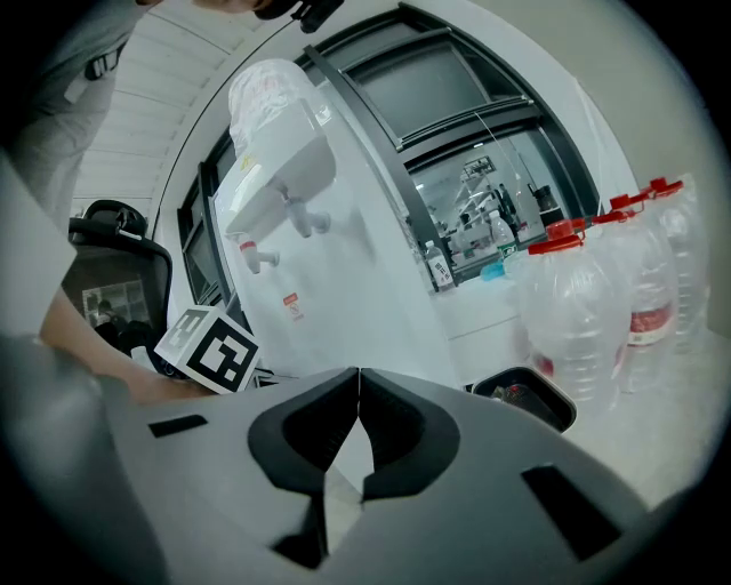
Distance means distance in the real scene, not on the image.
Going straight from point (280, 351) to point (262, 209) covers 245 mm.
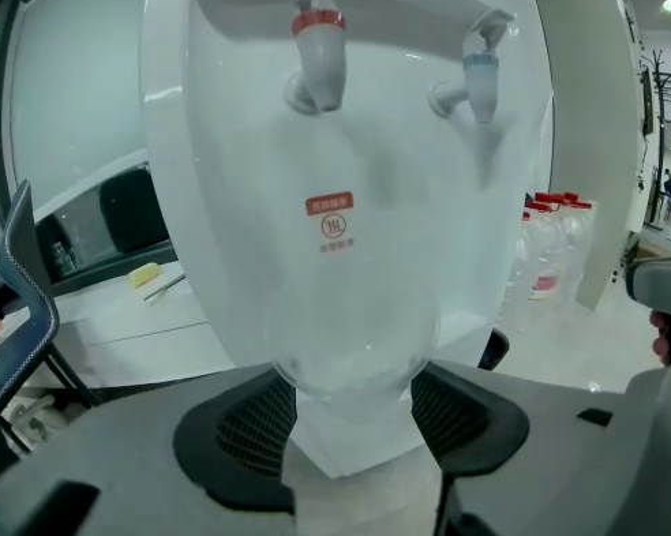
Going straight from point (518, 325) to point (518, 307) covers 77 mm.
